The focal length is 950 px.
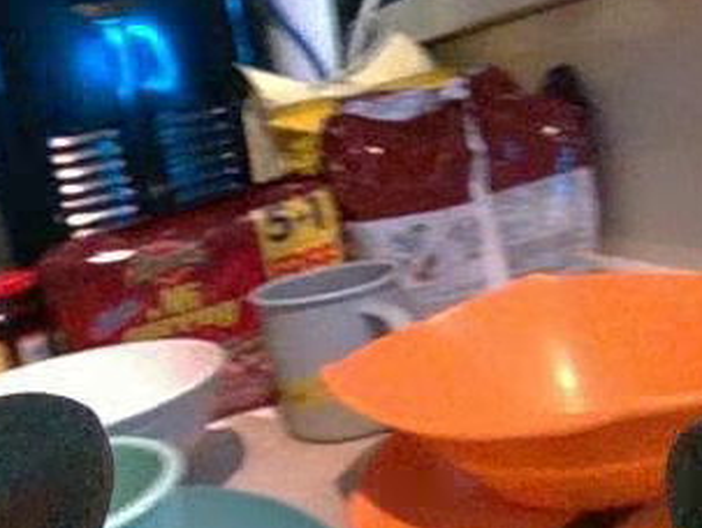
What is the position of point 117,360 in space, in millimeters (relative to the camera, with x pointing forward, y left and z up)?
(499, 125, -52)

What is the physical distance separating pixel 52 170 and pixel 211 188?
0.406 ft

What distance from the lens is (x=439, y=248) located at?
561mm

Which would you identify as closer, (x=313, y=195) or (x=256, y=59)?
(x=313, y=195)

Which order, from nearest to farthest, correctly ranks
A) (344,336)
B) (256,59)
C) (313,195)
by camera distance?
(344,336)
(313,195)
(256,59)

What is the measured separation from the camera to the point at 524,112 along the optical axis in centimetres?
58.7

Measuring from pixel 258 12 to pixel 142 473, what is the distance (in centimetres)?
58.7

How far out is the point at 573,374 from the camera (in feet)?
1.42

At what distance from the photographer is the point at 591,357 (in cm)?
43.3

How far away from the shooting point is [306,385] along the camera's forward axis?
47.6 cm

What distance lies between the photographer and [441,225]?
1.841 feet

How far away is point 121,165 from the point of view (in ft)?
2.38

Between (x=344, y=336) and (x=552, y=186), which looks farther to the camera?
(x=552, y=186)

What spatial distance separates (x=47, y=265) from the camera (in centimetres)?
54.0

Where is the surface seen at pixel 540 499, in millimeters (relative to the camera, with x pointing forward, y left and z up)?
(330, -67, -83)

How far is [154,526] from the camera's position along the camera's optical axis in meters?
0.22

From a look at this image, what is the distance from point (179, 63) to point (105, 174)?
0.344 feet

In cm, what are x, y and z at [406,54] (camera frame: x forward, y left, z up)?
(76.1, -4.3, 16.2)

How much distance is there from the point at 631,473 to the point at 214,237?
0.30m

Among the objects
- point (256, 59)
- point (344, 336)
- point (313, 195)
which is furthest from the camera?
point (256, 59)

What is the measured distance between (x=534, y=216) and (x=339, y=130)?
0.422 ft

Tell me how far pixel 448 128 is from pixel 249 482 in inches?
9.77
